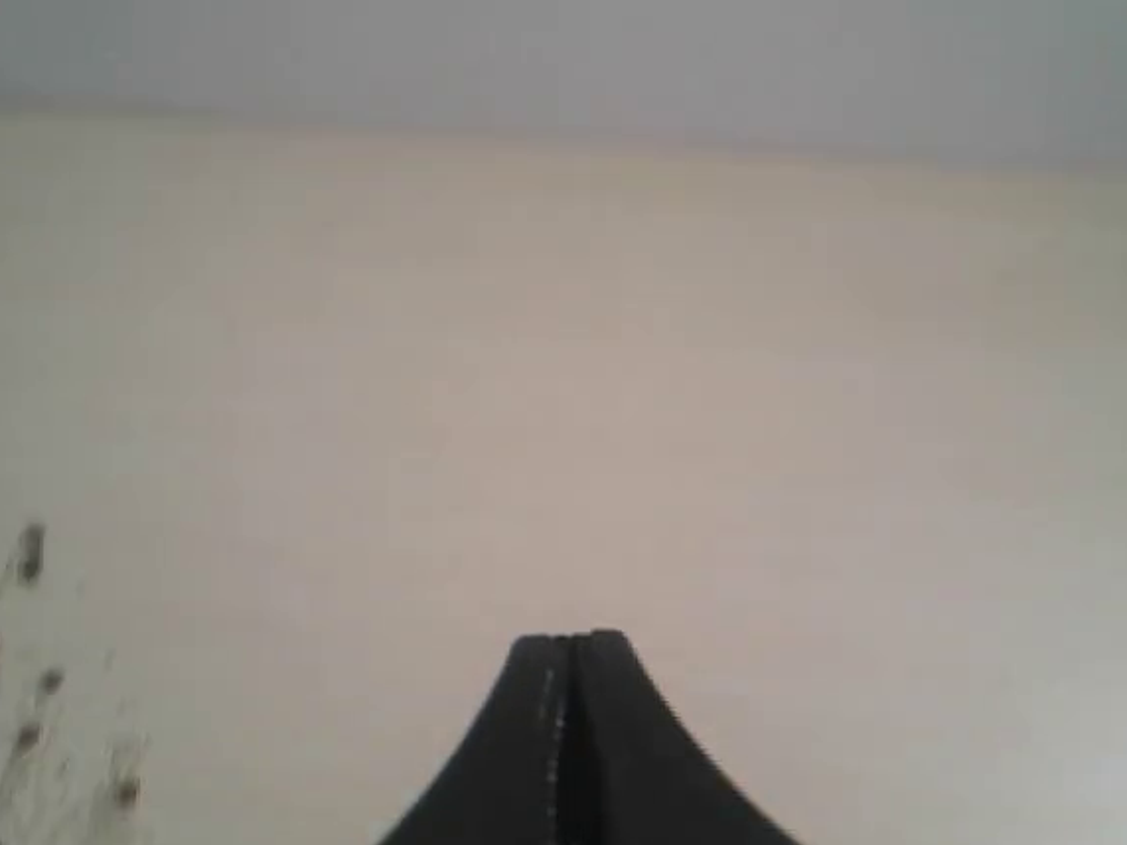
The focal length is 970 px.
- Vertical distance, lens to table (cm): 43
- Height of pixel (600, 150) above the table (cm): 0
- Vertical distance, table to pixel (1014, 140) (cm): 2
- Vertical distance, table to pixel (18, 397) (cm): 0
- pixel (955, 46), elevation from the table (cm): 9
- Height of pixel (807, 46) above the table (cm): 8
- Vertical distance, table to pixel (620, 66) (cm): 6
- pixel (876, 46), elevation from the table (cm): 8
